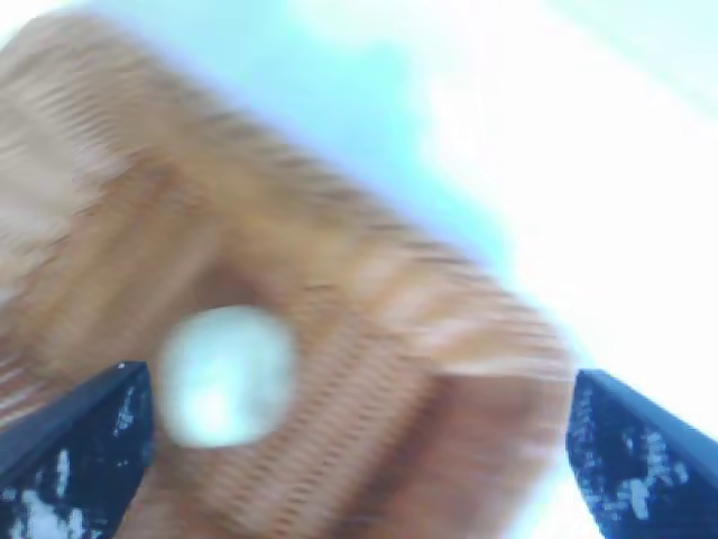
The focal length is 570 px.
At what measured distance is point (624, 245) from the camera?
0.927ft

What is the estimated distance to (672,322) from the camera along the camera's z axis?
276 mm

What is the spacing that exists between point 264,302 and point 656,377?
0.613 ft

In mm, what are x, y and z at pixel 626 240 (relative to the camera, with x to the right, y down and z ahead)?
(129, -8, 283)

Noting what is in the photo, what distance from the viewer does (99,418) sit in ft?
0.320

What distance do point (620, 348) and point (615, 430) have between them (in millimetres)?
188

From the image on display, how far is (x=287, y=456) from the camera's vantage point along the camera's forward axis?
264 millimetres

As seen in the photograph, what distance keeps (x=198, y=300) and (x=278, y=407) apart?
6.2 centimetres

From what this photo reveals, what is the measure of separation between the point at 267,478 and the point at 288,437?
0.020 metres

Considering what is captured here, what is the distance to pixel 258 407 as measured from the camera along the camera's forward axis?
26.3 centimetres

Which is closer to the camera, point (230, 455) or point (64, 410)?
point (64, 410)

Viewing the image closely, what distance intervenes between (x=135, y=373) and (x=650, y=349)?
0.801 feet

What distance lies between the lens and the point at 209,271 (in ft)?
0.885

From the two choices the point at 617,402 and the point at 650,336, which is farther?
the point at 650,336

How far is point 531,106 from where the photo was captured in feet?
0.963

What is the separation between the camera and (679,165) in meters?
0.287

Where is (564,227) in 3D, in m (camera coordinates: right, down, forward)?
(0.100, -0.015, 0.285)

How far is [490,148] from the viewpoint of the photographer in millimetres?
291

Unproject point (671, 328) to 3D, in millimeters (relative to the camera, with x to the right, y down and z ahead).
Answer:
(147, 34, 276)

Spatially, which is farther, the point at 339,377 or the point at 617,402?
the point at 339,377

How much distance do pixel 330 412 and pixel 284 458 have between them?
0.029 m
